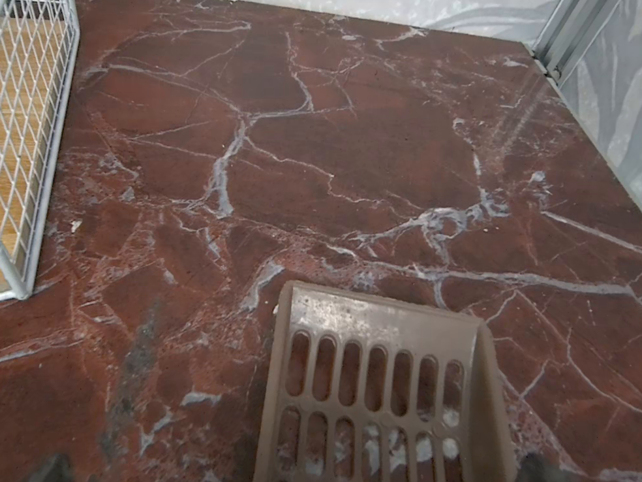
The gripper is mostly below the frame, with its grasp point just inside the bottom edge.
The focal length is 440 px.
Along the approach direction, how far is the brown scoop at pixel [378, 437] past the fingertips? No need to be exact. Still 55 mm.
Sighting down the gripper, is the brown scoop at pixel [378, 437] within 33 mm of that line? (Y/N) N
